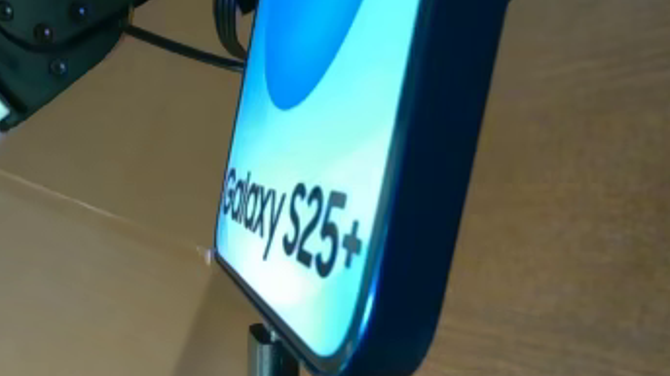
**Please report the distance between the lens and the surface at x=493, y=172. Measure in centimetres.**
41.0 centimetres

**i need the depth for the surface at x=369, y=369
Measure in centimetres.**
6.1 centimetres

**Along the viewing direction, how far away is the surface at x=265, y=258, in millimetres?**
90 millimetres

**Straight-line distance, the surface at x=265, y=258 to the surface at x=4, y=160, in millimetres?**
866 millimetres

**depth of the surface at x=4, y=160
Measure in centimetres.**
83.3 centimetres

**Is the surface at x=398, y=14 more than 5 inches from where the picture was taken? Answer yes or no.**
no

